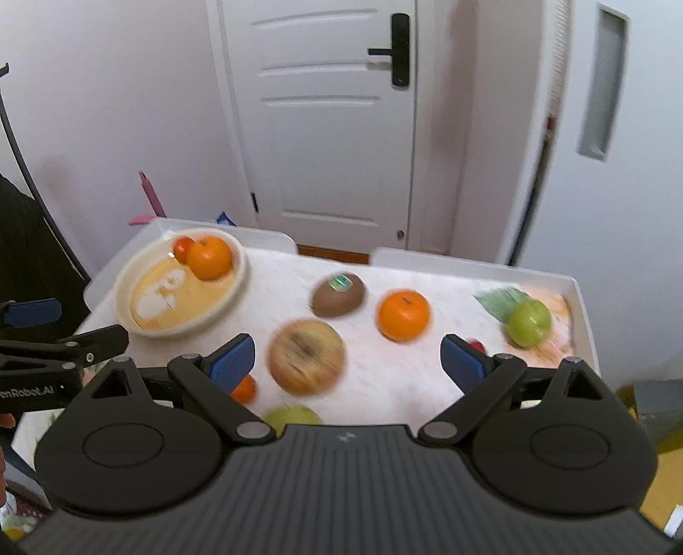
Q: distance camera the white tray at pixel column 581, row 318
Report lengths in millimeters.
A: 291
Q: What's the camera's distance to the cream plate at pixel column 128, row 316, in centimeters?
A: 34.1
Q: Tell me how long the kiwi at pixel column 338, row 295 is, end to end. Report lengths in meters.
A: 0.064
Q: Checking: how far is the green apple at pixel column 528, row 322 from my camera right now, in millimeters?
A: 288
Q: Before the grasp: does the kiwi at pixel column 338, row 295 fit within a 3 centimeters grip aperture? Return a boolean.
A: false
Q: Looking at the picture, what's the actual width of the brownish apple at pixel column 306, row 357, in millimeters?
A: 70
